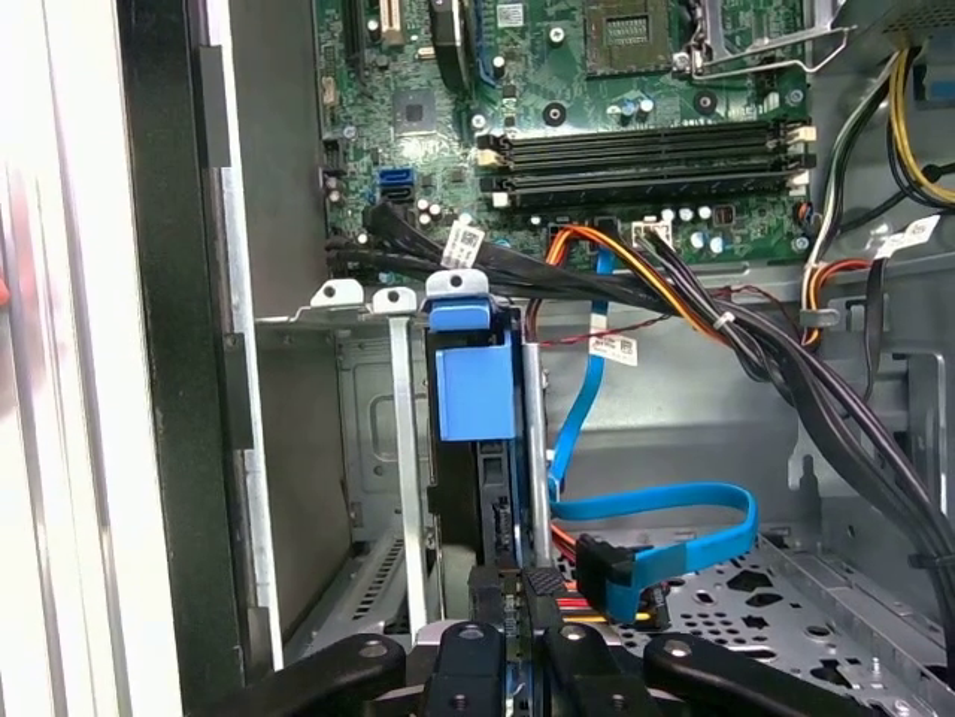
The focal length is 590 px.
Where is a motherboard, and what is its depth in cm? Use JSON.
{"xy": [515, 118], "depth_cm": 30.2}
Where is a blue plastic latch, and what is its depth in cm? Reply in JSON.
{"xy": [475, 377], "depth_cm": 16.8}
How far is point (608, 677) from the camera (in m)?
0.10
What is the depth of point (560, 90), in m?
0.30
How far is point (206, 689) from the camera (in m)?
0.16
